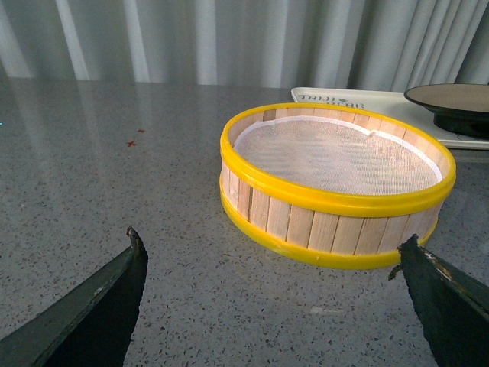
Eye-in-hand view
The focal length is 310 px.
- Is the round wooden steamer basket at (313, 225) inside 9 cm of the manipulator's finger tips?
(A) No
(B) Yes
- A
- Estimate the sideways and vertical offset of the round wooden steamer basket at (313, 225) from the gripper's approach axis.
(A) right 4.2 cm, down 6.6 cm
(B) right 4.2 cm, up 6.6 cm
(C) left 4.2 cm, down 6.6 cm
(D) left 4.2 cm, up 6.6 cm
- A
